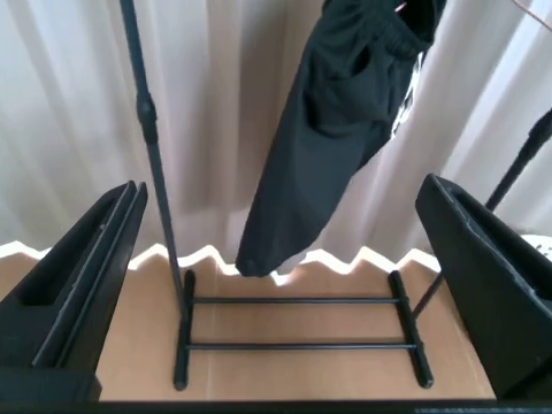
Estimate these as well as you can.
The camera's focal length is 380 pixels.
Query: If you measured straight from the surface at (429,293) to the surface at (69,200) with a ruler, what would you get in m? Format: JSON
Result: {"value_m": 1.21}
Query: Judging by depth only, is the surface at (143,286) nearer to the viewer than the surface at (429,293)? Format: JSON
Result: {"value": false}
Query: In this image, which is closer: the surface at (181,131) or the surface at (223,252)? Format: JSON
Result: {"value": "surface at (181,131)"}
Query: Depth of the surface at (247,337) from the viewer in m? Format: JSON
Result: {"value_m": 1.28}
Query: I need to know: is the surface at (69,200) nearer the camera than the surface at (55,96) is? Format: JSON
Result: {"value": false}
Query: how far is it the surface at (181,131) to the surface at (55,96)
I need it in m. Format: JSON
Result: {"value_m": 0.33}
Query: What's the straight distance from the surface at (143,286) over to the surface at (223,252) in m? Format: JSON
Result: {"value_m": 0.33}
